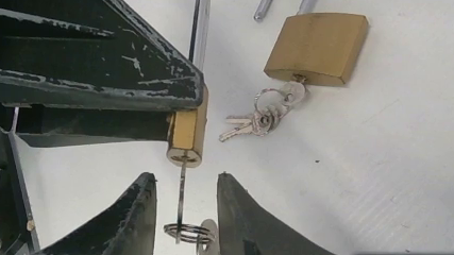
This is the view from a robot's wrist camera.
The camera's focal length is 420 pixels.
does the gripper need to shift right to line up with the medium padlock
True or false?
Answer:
true
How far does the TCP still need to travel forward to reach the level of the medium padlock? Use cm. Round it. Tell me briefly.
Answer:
12 cm in the pointing direction.
